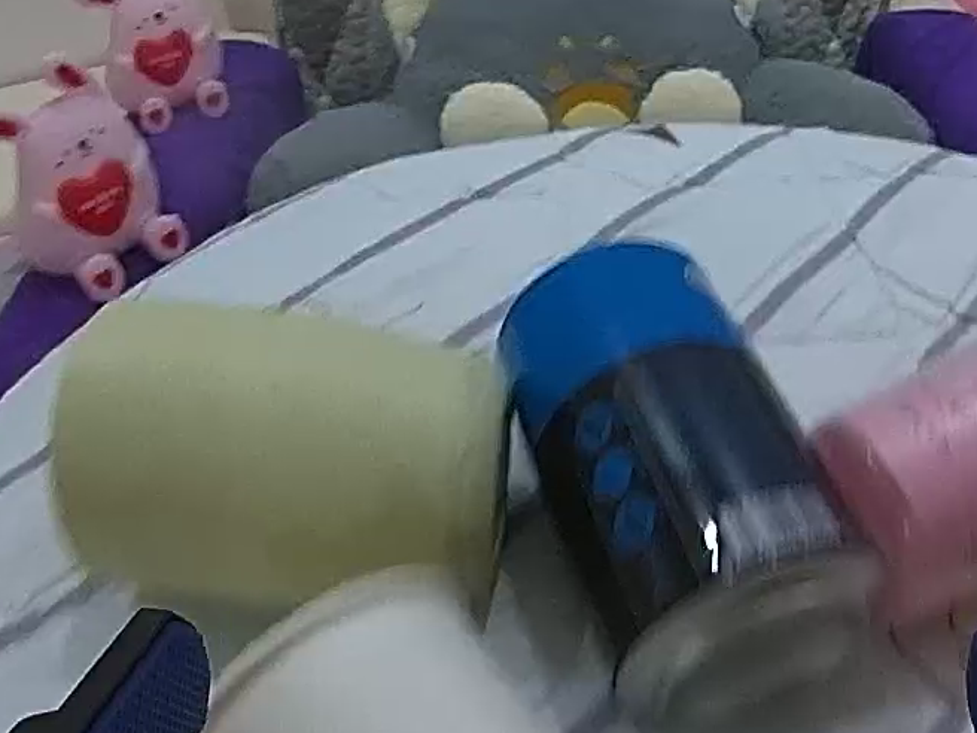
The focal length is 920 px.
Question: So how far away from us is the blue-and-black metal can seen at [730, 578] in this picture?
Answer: It's about 16.9 centimeters away.

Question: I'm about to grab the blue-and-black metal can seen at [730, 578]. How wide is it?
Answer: 5.9 centimeters, roughly.

